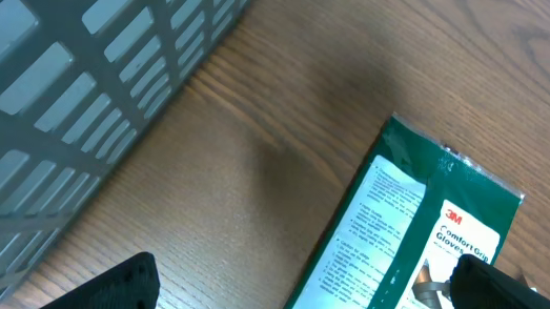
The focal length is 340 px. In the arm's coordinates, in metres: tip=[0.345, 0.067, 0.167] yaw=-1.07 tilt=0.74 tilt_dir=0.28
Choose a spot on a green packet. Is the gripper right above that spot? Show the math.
Green packet: at (425, 212)
Going straight down, the gripper lands at: (254, 254)
Offset right in the picture ≈ 0.138 m
Offset up in the picture ≈ 0.034 m
Picture right, in the arm's axes = (cos(yaw), sin(yaw)) = (cos(-1.07), sin(-1.07)) = (0.480, -0.877)
Picture up, in the arm's axes = (-sin(yaw), cos(yaw)) = (0.877, 0.480)
Move = offset right × picture right + offset up × picture up = 0.138 × (0.480, -0.877) + 0.034 × (0.877, 0.480) = (0.096, -0.105) m
Target = tip + move = (0.345, 0.067) + (0.096, -0.105) = (0.441, -0.038) m
Distance to move = √(0.096² + (-0.105)²) = 0.142 m
Lined up (within 0.02 m)? 0.142 ≥ 0.02, so no
